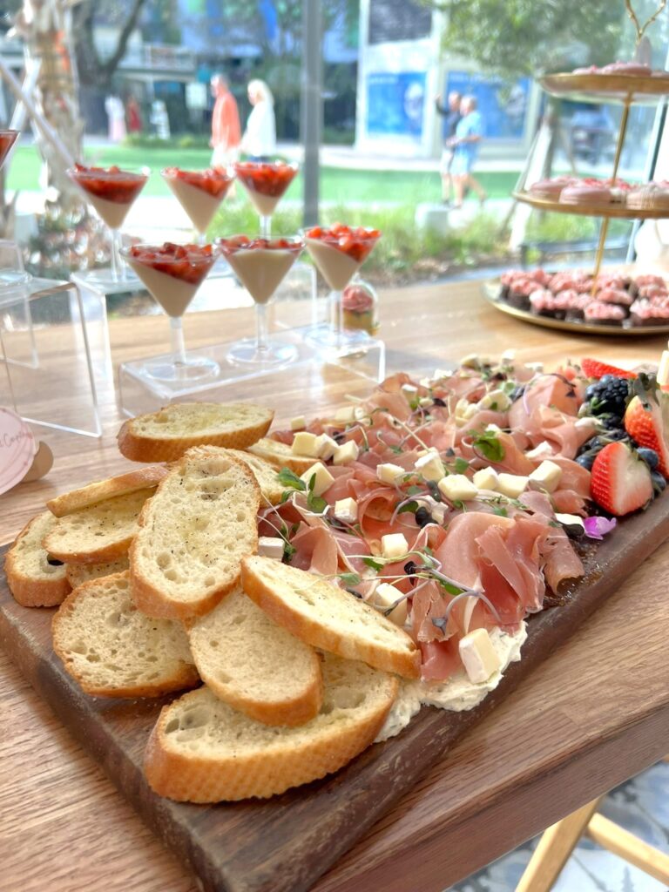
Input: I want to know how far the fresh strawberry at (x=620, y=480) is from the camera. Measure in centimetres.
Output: Approximately 57.9 centimetres.
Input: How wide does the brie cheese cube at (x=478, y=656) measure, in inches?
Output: Approximately 0.6 inches.
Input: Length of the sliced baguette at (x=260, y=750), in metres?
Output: Approximately 0.100 metres.
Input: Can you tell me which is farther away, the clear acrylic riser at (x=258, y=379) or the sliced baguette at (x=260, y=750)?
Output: The clear acrylic riser.
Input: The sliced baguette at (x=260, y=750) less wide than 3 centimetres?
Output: No.
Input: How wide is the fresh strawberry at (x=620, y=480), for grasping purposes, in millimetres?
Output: Approximately 31 millimetres.
